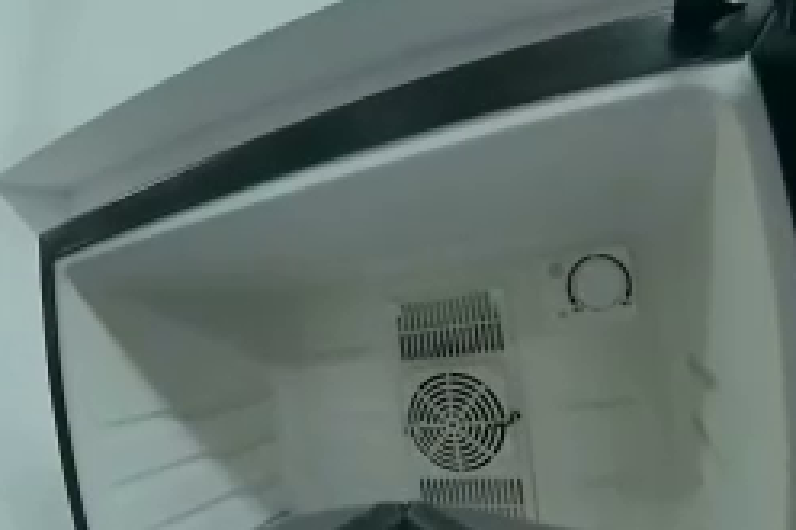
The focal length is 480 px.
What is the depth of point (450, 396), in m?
0.37
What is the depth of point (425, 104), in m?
0.16
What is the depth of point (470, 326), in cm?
36.7
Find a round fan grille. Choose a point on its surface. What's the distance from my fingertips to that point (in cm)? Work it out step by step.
Where the fingertips would meet: pixel (379, 500), depth ≈ 10.7 cm
Round fan grille: pixel (460, 419), depth ≈ 36.7 cm
Ahead = object depth − fingertip depth = 36.7 − 10.7 = 26.0 cm
Right of the fingertips ≈ 4.7 cm
Down from the fingertips ≈ 6.1 cm
Total distance = √(ahead² + right² + down²) = √(26.0² + 4.7² + 6.1²) = 27.1 cm
